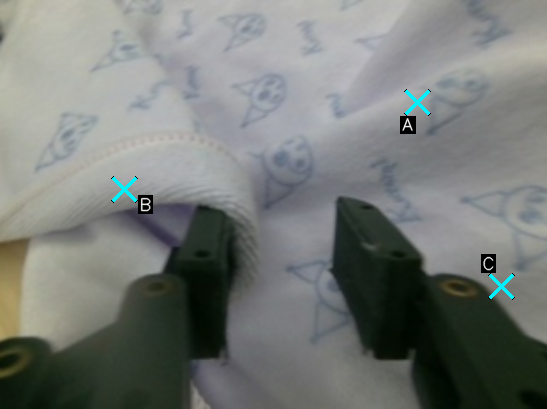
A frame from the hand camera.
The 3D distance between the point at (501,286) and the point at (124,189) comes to 0.107 metres.
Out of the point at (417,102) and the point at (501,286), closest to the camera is the point at (501,286).
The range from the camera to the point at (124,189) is 0.112 metres.
